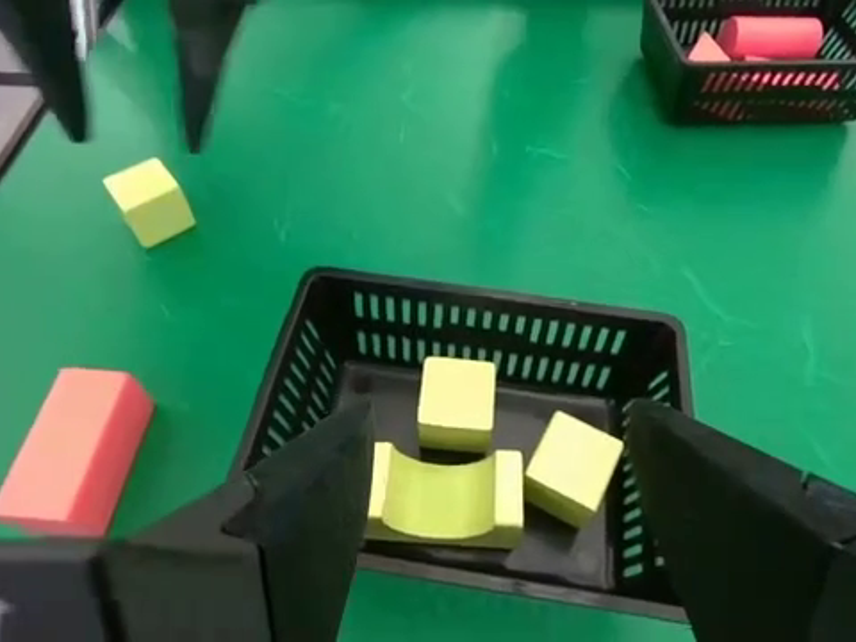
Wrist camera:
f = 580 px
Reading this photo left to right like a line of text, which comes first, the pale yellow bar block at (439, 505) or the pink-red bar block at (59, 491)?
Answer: the pink-red bar block
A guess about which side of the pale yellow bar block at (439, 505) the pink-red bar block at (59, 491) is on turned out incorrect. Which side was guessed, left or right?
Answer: right
